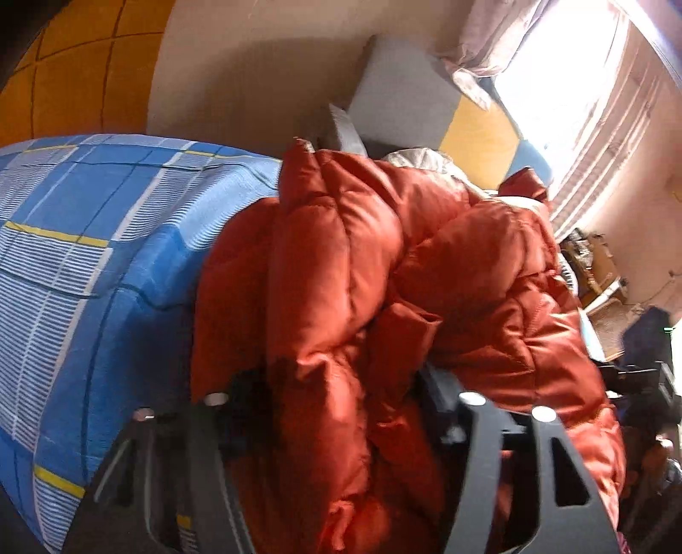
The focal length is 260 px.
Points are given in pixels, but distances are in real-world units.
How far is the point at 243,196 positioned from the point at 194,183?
0.052 m

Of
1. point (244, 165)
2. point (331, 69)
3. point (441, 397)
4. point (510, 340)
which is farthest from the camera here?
point (331, 69)

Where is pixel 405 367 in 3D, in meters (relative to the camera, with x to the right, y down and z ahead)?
(0.024, 0.029, 0.089)

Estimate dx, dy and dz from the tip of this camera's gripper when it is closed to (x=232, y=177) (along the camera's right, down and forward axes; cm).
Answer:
(-10.4, -14.1, 9.9)

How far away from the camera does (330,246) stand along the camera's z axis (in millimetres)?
87

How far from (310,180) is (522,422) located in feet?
0.383

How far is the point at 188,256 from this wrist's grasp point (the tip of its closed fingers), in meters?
0.118

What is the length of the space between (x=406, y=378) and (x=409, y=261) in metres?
0.047

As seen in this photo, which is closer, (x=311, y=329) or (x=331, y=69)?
(x=311, y=329)

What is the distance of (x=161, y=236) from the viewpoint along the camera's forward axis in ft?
0.509

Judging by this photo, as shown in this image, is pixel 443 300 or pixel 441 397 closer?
pixel 441 397

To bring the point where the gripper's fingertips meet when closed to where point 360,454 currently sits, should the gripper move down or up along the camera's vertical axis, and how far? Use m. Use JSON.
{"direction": "down", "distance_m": 0.024}

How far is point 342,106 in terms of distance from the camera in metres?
0.736

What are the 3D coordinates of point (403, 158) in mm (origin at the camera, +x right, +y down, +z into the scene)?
(181, -353, 656)

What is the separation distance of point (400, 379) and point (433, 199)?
0.272 feet

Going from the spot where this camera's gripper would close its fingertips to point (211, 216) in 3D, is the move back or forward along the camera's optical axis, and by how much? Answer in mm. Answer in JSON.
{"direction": "forward", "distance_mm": 58}

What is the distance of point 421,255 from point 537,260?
6.6 cm

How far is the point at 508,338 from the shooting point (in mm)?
94

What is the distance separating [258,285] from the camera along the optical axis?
0.362 feet

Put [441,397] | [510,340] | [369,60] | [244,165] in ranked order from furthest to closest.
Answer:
[369,60]
[244,165]
[510,340]
[441,397]

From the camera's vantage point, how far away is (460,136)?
799 mm

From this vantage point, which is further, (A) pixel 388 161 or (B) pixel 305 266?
(A) pixel 388 161

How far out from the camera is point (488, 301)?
97mm

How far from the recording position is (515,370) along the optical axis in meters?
0.089

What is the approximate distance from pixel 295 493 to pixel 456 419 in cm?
5.8

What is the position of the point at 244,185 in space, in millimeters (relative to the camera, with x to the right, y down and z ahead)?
(-89, -97, 229)

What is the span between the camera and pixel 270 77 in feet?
2.679
